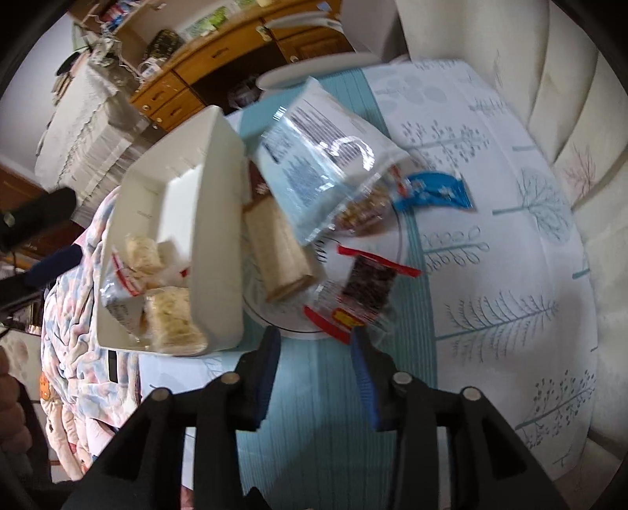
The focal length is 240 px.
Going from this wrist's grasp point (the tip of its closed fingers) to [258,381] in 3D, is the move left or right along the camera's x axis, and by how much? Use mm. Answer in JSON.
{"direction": "left", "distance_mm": 22}

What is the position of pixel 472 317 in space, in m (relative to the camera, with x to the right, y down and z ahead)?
(0.143, 0.043, 0.182)

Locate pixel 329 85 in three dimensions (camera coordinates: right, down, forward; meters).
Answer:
(0.023, -0.305, 0.310)

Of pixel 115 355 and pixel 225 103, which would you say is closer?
pixel 115 355

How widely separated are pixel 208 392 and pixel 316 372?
6.44 inches

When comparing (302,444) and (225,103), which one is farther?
(225,103)

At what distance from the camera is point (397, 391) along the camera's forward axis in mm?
72

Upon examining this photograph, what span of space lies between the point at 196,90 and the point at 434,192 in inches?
51.63

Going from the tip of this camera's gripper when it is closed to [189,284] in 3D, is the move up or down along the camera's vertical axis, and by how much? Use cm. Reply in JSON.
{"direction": "up", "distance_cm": 2.5}

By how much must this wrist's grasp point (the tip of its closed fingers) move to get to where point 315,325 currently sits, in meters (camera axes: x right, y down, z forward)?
(-0.001, 0.016, 0.099)

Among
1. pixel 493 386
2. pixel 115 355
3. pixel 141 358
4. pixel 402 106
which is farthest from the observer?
pixel 115 355

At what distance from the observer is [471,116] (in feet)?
0.724

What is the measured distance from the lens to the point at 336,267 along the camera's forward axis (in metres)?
0.236

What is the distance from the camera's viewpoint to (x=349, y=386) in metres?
0.204

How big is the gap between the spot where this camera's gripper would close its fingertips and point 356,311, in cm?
8.3

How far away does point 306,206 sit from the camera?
21.6 centimetres

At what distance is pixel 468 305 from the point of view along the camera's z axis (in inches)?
7.34

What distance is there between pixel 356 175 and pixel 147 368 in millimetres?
405

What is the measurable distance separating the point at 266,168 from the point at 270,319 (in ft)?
0.541

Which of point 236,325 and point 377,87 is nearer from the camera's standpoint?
point 236,325

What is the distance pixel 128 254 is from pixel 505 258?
1.546ft

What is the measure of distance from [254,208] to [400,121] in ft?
0.712

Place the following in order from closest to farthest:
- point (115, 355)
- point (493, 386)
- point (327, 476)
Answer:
point (493, 386) → point (327, 476) → point (115, 355)

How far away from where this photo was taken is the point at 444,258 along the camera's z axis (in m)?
0.203

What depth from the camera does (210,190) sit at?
223 mm

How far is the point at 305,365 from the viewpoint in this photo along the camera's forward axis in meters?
0.222

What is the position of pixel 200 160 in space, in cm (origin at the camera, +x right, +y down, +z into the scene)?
(-19.4, -18.7, 34.3)
